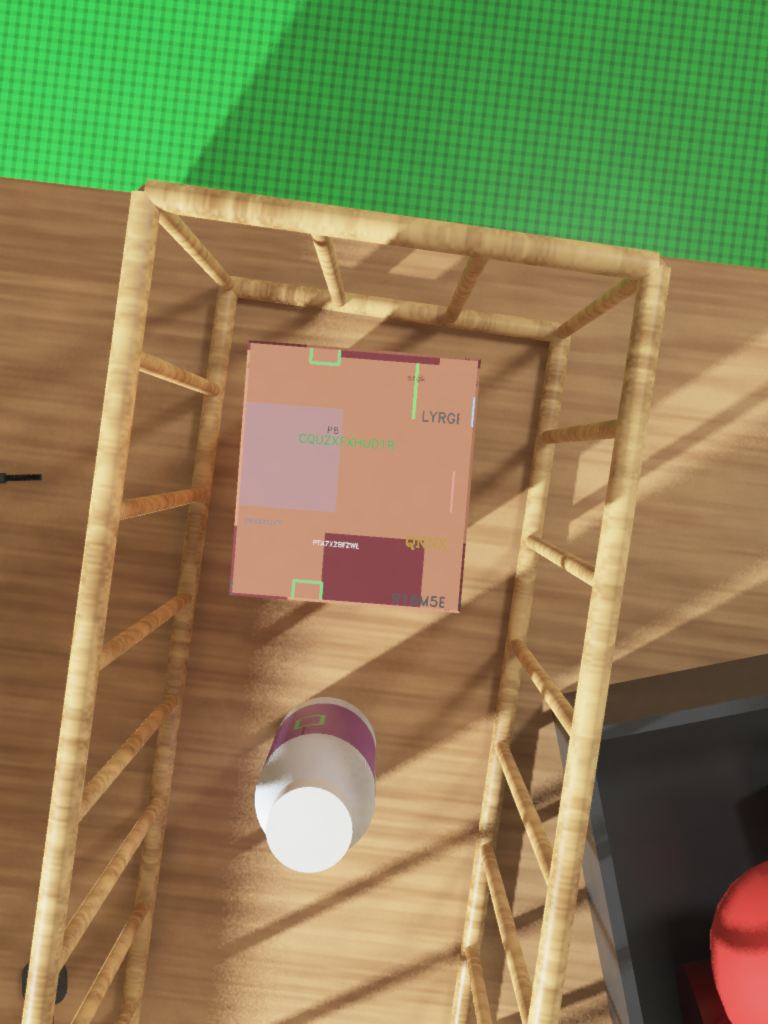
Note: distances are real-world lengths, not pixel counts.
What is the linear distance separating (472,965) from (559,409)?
0.240 metres

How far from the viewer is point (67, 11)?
4.566 ft

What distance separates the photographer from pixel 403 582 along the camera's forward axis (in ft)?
1.147

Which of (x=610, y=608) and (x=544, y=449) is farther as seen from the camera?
(x=544, y=449)

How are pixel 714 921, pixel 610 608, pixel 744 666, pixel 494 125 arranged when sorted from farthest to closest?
pixel 494 125 > pixel 744 666 > pixel 714 921 > pixel 610 608

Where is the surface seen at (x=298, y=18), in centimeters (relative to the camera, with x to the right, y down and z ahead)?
(-9.2, -52.9, 139.2)

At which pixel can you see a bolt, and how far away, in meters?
(19,477), 0.570 meters

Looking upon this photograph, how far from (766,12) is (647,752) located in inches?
42.50

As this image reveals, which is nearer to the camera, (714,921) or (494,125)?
(714,921)

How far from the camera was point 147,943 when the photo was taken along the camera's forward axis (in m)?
0.574

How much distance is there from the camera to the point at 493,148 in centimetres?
139.8

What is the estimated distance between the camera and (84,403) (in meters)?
0.572

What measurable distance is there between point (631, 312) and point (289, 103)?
0.922 m

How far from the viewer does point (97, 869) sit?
0.580 meters

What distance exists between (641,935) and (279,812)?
0.708 feet

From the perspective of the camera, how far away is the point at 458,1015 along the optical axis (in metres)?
0.573

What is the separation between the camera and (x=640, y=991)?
0.580 metres

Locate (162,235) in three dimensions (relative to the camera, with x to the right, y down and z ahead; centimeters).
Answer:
(-9.7, -12.1, 56.9)
